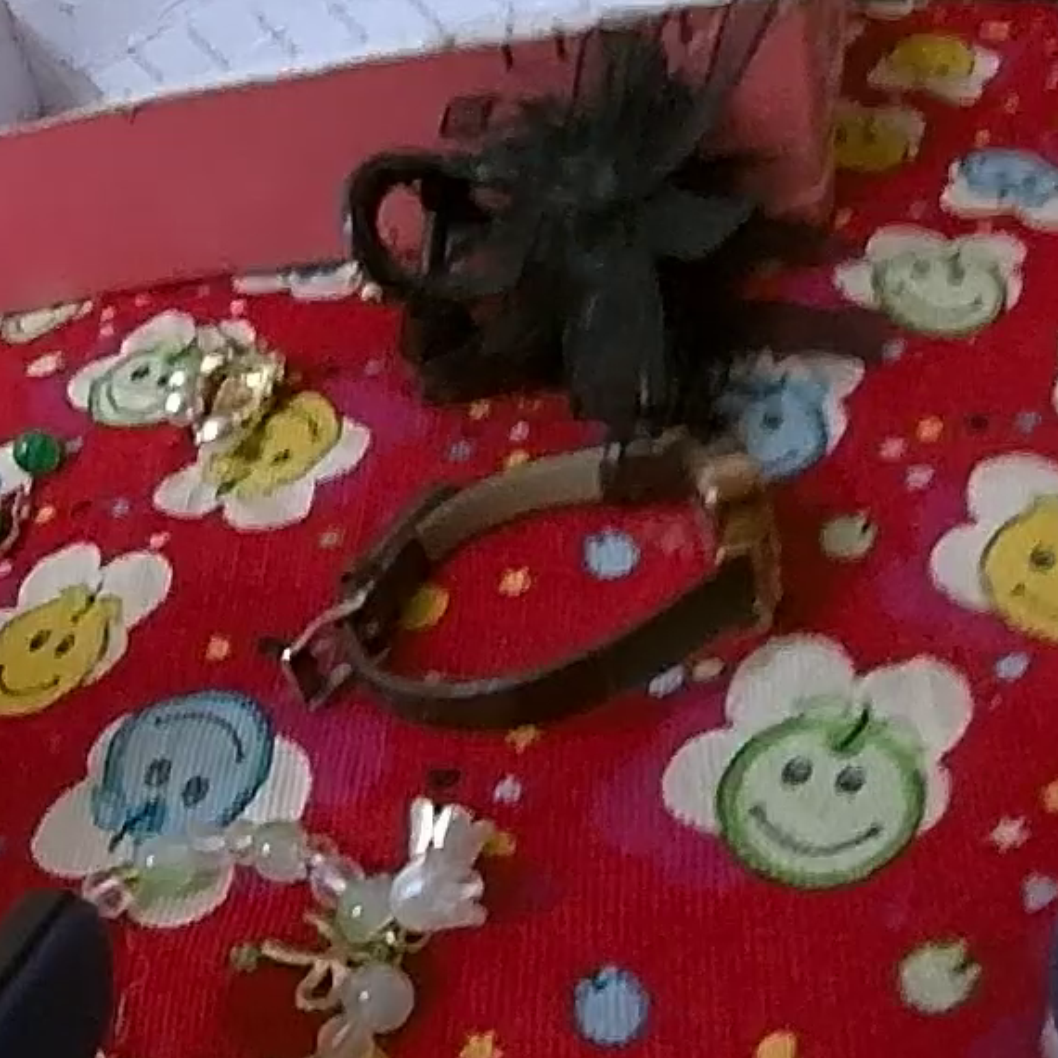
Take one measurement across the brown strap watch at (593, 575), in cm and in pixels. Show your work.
True size ~ 7.2 cm
Edges: (285, 661), (775, 526)
Size in pixels = sqrt((775 - 285)**2 + (661 - 526)**2) = 508 px
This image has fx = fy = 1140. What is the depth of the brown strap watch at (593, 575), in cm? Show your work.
Distance from the camera = focal length * true size / size in pixels = 1140 * 7.2 / 508 = 16.2 cm
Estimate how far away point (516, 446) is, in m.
0.196
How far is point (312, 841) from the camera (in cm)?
14.0
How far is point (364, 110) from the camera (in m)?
0.218
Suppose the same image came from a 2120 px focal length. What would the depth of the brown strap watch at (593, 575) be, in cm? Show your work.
Distance from the camera = focal length * true size / size in pixels = 2120 * 7.2 / 508 = 30.0 cm
